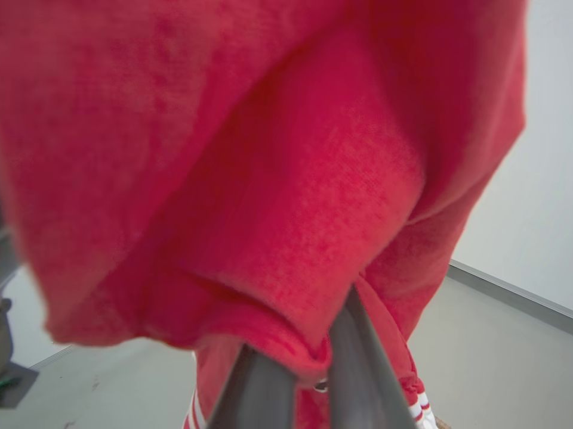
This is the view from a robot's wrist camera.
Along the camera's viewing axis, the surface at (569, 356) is 57.5 centimeters out.
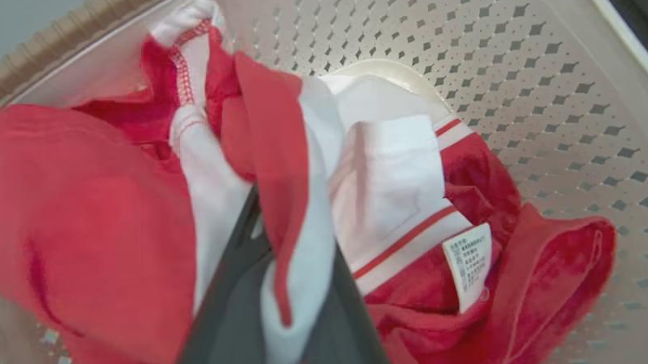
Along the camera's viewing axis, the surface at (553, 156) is 25.6 centimeters out.
